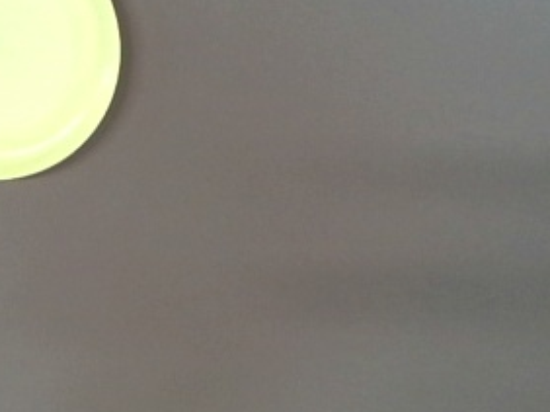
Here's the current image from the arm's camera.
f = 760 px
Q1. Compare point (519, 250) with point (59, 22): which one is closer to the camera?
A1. Point (59, 22).

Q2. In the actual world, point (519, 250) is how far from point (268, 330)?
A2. Around 20.3 centimetres.

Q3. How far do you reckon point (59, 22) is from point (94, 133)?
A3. Around 8.3 centimetres.

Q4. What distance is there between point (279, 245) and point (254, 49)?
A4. Around 14.9 centimetres.

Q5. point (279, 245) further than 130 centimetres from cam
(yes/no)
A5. No.

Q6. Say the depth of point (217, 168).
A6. Around 55.8 centimetres.

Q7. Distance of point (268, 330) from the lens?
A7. Around 60.7 centimetres.

